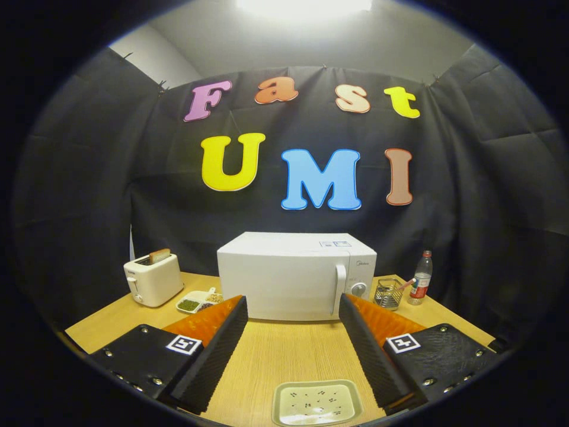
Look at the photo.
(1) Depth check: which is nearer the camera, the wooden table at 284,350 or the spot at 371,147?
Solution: Of the wooden table at 284,350 and the spot at 371,147, the shallower in depth is the wooden table at 284,350.
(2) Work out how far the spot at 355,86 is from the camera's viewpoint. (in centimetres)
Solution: In camera coordinates, the spot at 355,86 has a depth of 78cm.
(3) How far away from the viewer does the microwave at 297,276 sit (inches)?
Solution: From where the picture was taken, the microwave at 297,276 is about 17in away.
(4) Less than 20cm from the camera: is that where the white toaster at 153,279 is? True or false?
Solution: false
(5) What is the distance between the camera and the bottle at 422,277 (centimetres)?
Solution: Looking through the camera, the bottle at 422,277 is about 47cm away.
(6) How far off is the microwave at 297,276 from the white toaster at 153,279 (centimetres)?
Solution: Straight-line distance, the white toaster at 153,279 to the microwave at 297,276: 44cm.
